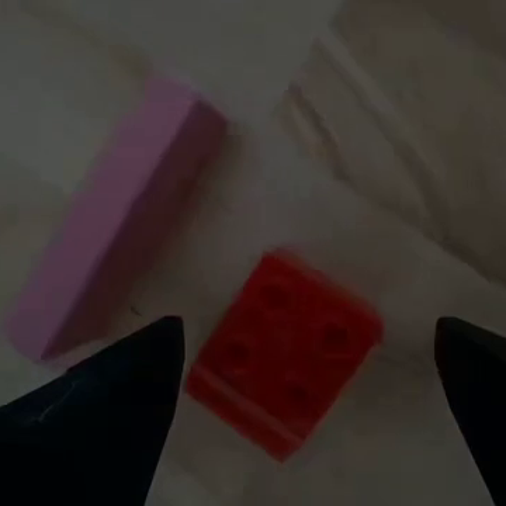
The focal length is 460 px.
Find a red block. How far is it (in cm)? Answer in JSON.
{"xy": [287, 352], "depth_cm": 10.9}
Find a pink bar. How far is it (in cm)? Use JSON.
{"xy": [114, 232], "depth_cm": 10.8}
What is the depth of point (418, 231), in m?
0.117
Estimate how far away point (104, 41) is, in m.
0.133
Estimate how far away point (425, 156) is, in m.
0.116
